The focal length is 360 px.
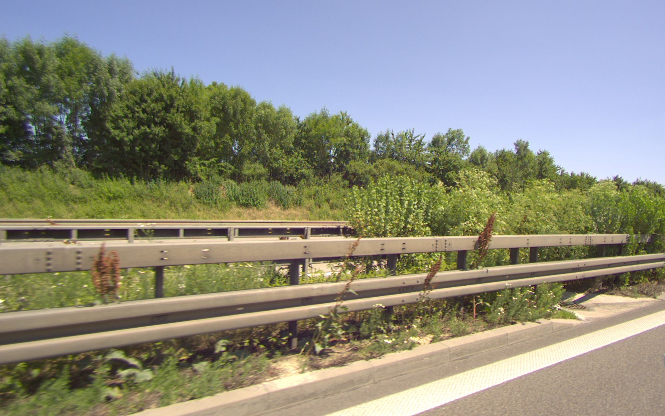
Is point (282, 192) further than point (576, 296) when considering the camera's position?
Yes

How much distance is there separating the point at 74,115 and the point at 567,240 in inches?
1190

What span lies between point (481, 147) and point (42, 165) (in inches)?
1787

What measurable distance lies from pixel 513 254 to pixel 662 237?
533cm

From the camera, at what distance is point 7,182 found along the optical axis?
2085cm

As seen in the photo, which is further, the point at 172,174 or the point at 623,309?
the point at 172,174

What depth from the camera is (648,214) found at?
7995mm

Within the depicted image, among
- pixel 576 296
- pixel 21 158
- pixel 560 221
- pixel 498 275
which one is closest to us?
pixel 498 275

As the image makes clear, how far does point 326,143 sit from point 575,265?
3428cm

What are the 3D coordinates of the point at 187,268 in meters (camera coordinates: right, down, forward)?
(-1.47, 0.59, 3.63)

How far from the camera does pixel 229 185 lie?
94.6 feet

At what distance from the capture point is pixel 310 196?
31968mm

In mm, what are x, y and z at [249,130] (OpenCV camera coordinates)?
(-7076, -6367, 30686)

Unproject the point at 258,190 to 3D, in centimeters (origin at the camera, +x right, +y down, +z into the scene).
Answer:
(-588, -134, 2850)

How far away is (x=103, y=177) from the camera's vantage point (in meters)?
24.5

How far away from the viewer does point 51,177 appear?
22.8 m

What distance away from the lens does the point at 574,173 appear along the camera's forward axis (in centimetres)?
5990

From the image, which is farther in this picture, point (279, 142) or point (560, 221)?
point (279, 142)

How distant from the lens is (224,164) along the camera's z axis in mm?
29888

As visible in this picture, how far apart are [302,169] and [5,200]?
66.5 ft

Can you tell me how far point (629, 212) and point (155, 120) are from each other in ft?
89.5

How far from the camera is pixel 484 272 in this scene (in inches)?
194

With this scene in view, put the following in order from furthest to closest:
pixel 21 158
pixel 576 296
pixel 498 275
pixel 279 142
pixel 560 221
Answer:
pixel 279 142, pixel 21 158, pixel 560 221, pixel 576 296, pixel 498 275
